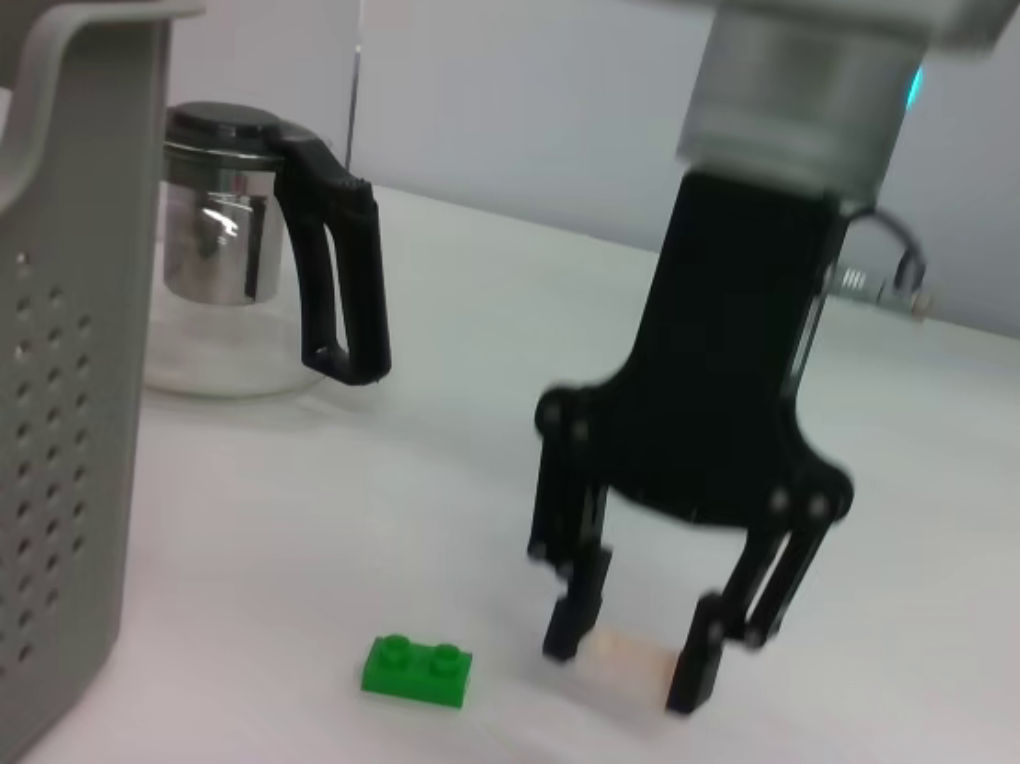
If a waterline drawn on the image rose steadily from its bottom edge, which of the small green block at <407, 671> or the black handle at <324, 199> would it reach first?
the small green block
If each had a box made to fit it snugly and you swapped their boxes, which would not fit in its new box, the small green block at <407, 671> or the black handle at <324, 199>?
the black handle
